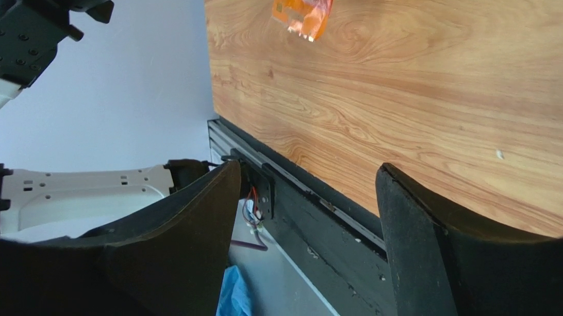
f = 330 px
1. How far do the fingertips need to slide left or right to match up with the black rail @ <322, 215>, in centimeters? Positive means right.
+1.9
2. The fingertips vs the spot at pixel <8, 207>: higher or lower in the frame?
higher
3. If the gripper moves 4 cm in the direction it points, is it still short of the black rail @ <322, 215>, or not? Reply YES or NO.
YES
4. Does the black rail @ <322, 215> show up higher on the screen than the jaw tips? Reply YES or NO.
NO
